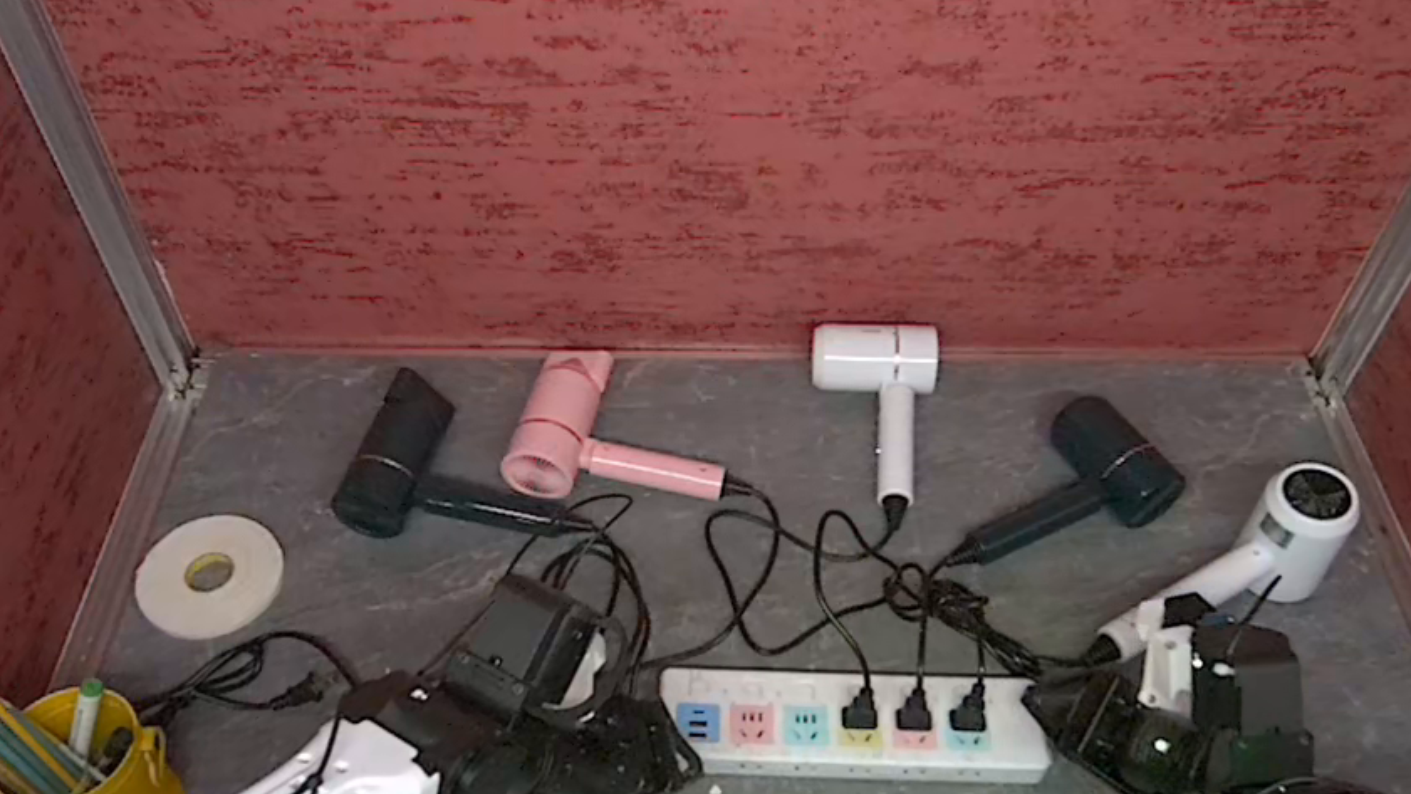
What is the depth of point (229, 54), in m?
1.005
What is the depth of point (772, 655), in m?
1.023
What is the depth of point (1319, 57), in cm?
100.5
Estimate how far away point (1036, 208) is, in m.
1.111
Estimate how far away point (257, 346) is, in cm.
125.5
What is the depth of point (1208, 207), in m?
1.118
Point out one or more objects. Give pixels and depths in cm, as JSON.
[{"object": "black hair dryer", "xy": [385, 484], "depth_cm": 106.6}, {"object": "white tape roll", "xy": [208, 576], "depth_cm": 105.8}, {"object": "white square hair dryer", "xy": [896, 361], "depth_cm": 115.5}]
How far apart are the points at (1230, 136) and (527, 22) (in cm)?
61.2
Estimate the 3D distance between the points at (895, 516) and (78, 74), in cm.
79.5
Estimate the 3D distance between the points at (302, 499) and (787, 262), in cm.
50.4
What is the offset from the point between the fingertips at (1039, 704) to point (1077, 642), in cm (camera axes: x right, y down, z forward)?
5.6, -3.6, 8.5
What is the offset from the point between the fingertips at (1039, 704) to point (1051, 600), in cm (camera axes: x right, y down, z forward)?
4.2, -6.8, 11.5
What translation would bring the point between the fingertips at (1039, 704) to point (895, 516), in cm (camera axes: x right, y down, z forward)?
-8.6, -14.0, 16.1
